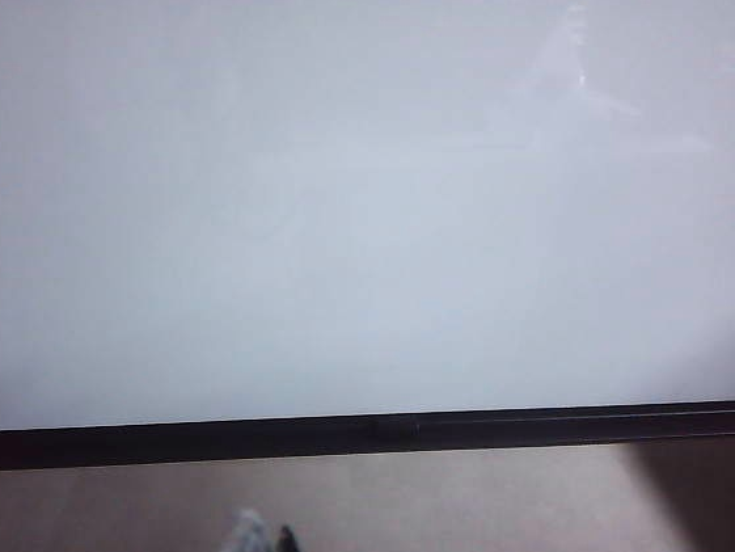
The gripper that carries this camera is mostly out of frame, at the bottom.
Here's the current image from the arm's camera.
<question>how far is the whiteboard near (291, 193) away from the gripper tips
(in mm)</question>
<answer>About 310 mm</answer>
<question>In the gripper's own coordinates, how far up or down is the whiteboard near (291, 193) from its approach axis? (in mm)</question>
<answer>40 mm down</answer>
